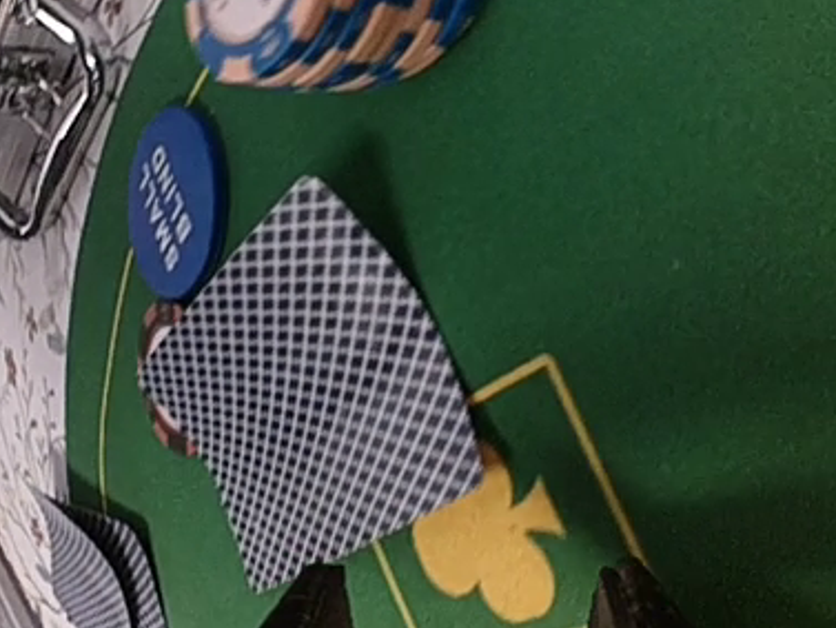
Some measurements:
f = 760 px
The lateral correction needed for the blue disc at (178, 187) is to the left.
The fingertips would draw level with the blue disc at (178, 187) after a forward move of 9.6 cm.
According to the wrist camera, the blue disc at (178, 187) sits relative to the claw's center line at 1.8 cm up.
